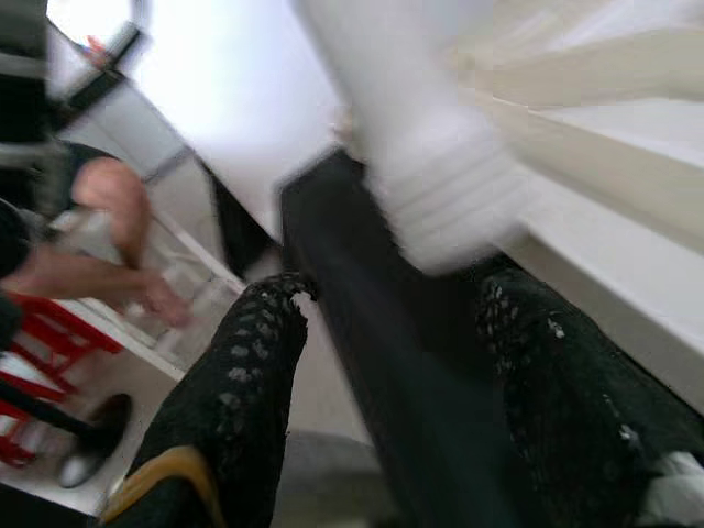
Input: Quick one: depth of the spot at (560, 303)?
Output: About 78 millimeters
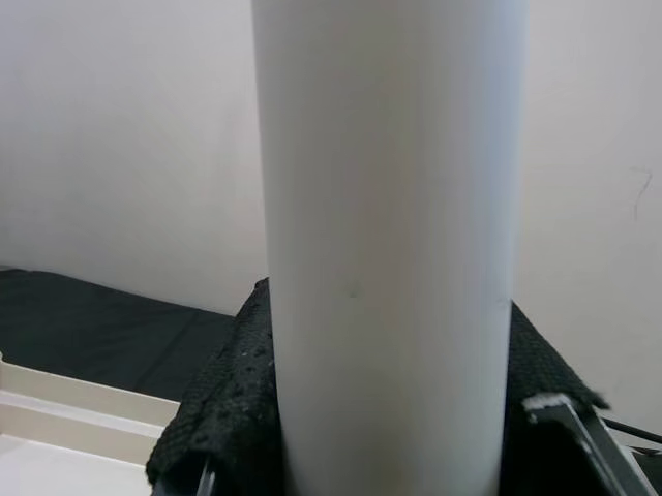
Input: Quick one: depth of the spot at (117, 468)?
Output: About 388 millimeters
